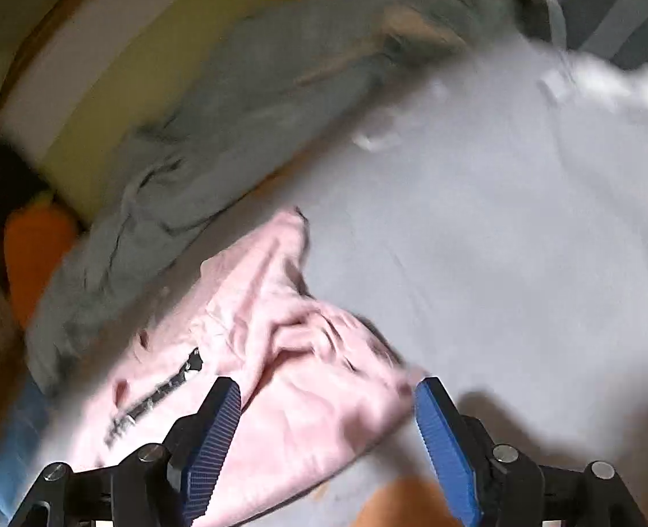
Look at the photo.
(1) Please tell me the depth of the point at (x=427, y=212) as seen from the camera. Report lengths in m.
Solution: 0.230 metres
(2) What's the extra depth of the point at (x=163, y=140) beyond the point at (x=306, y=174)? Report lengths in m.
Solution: 0.467 metres
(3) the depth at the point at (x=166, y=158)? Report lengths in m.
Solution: 0.748 metres
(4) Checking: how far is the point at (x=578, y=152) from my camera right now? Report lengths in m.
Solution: 0.165 metres
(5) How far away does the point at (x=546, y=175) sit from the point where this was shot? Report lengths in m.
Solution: 0.176 metres
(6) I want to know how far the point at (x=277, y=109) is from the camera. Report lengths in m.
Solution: 0.565 metres
